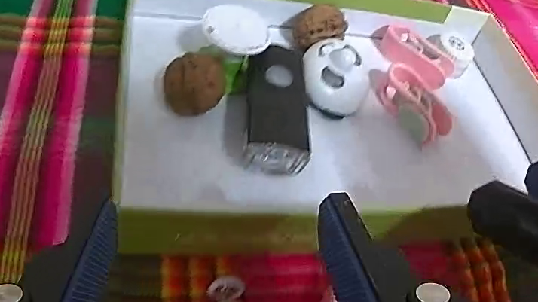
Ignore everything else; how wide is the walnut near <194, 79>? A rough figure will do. roughly 3 centimetres
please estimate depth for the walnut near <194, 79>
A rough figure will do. roughly 20 centimetres
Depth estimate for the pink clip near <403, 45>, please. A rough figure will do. roughly 26 centimetres
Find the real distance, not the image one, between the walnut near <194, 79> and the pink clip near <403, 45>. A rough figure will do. roughly 14 centimetres
